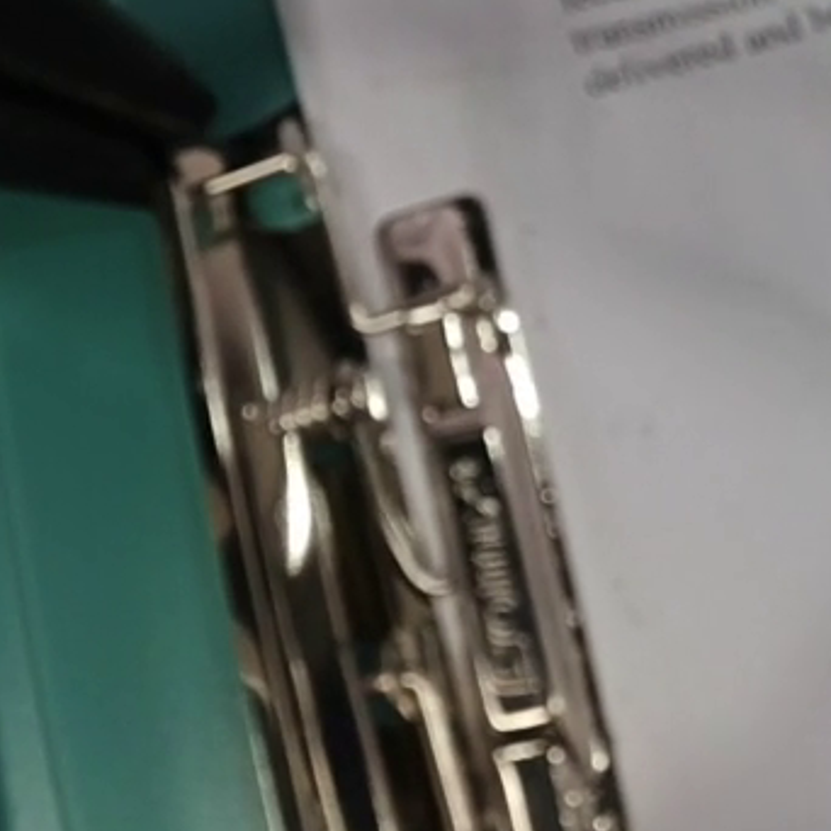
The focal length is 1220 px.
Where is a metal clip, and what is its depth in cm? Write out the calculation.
Position in the image: (414, 645)
Opposite edges: (232, 582), (554, 518)
Size in the image = sqrt((554 - 232)^2 + (582 - 518)^2) = 328 px
Physical size: about 2.9 cm
Distance = focal length * physical size / size in the image = 1220 * 2.9 / 328 = 10.8 cm
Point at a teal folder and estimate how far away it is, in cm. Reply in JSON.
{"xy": [112, 769], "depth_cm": 11.0}
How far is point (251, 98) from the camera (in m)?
0.112
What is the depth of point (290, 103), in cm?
11.1
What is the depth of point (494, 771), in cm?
9.7
